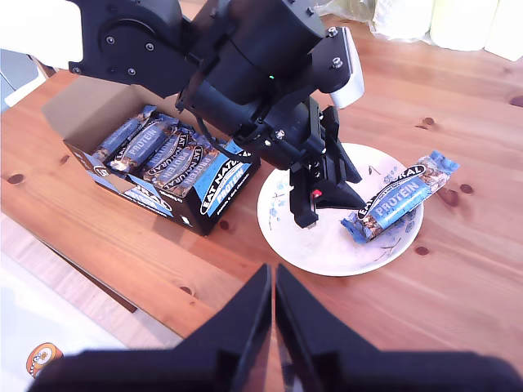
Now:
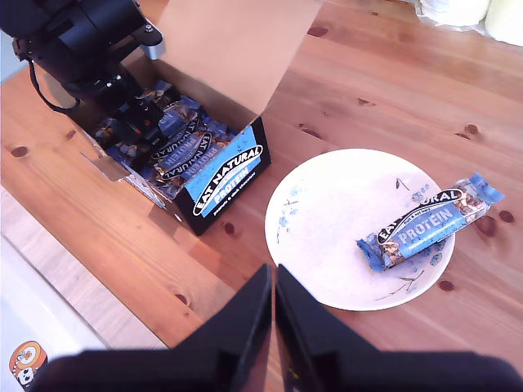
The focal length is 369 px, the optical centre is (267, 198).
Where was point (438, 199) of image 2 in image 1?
[405, 175]
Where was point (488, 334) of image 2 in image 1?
[462, 286]
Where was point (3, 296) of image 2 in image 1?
[14, 307]
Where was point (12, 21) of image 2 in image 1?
moved
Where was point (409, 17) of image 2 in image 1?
[365, 34]
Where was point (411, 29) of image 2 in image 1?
[368, 44]
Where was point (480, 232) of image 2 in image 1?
[446, 203]
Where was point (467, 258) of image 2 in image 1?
[437, 226]
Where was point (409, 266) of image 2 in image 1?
[388, 237]
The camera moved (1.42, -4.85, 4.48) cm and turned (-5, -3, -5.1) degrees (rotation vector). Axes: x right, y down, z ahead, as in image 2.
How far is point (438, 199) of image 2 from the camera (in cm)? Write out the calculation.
Match in image 1: (405, 175)
Lens distortion: small
With the camera's turn undone = (405, 175) rotated by (5, 3, 5.1) degrees = (432, 155)
Shift in y = 155 − 199 = -44 px
Pixels from centre = 155 − 198 = -43 px
Depth = (focal length × move down − pixels from centre × move ahead) / shift = (369 × (-4.85) − (-43) × 4.48) / (-44) = (-1789.65 − (-192.64)) / (-44) = -1597.01 / (-44) = 36.3 cm
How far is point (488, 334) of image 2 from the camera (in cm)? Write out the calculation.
Match in image 1: (462, 286)
Lens distortion: small
With the camera's turn undone = (462, 286) rotated by (5, 3, 5.1) degrees = (476, 273)
Shift in y = 273 − 334 = -61 px
Pixels from centre = 273 − 198 = 75 px
Depth = (focal length × move down − pixels from centre × move ahead) / shift = (369 × (-4.85) − 75 × 4.48) / (-61) = (-1789.65 − 336) / (-61) = -2125.65 / (-61) = 34.8 cm
